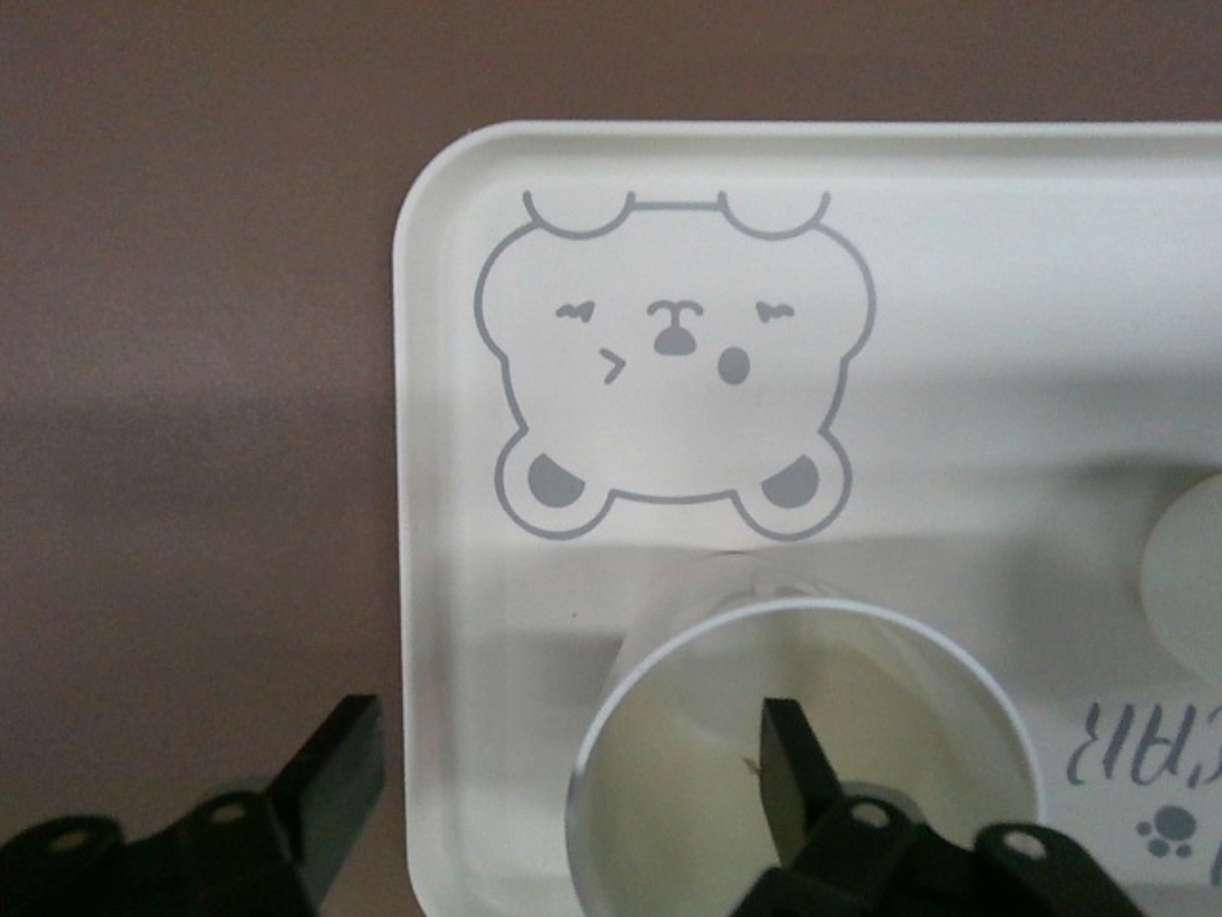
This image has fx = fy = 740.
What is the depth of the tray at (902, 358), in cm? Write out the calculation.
Real span ≈ 19.9 cm
Opposite edges: (401, 520), (1156, 520)
Span in the image = 1156 − 401 = 755 px
Distance from the camera = focal length × real span / span in the image = 740 × 19.9 / 755 = 19.5 cm
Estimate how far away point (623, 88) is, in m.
0.19
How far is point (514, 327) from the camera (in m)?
0.19
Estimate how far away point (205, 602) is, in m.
0.20
